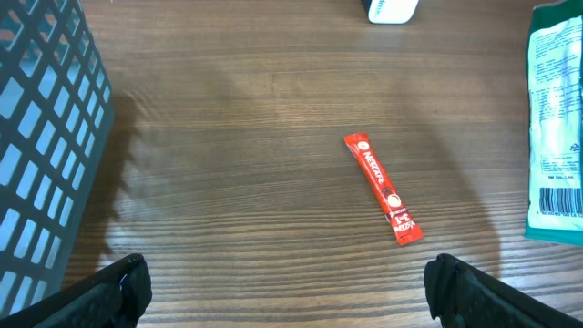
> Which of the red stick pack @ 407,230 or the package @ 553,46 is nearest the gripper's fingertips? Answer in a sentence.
The red stick pack is the closer one.
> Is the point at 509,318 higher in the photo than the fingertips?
No.
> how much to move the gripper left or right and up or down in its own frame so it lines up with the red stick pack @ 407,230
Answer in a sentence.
It's 13.5 cm right and 14.9 cm down in the gripper's frame.
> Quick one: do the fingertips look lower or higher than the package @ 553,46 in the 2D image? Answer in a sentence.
In the 2D image, the fingertips appear lower than the package @ 553,46.
